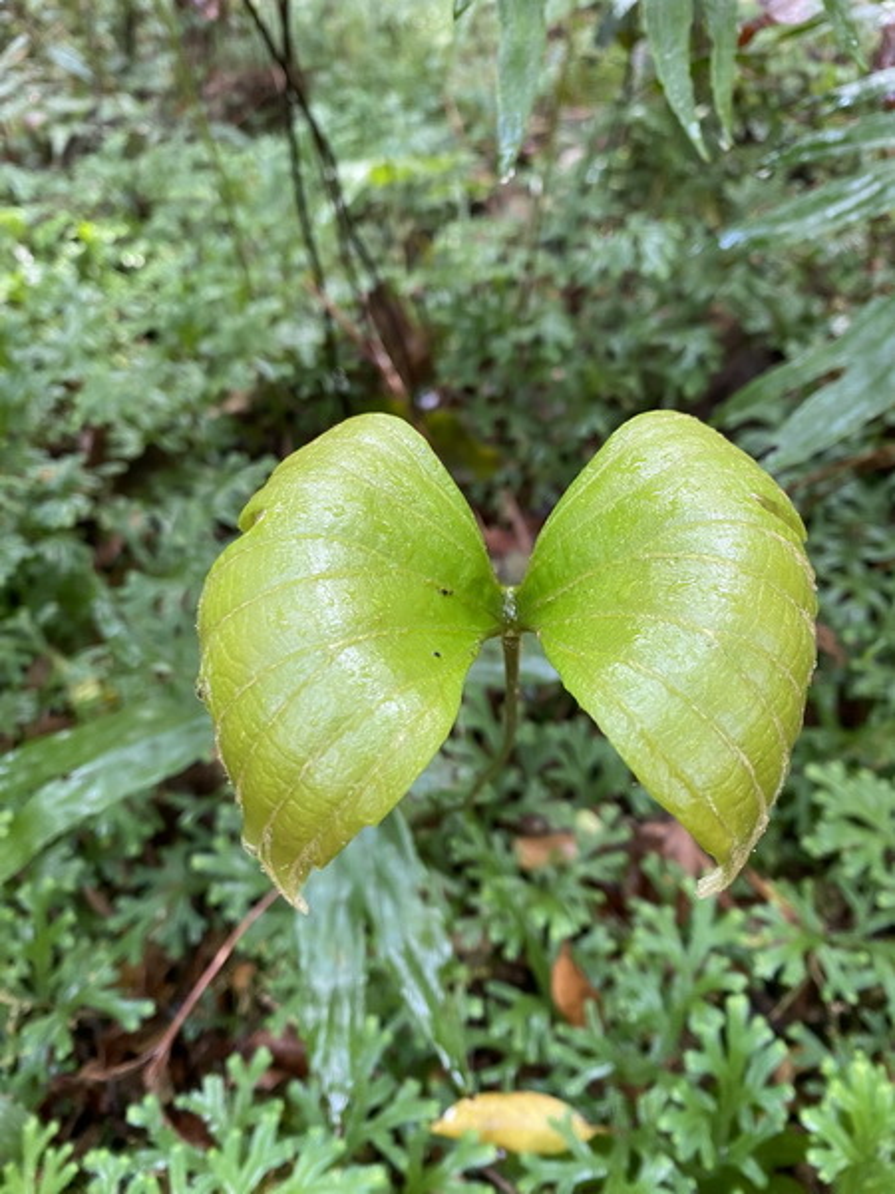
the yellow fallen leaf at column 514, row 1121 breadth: 21mm
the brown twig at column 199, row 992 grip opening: 4mm
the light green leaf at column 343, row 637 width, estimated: 60mm
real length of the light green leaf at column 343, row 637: 108mm
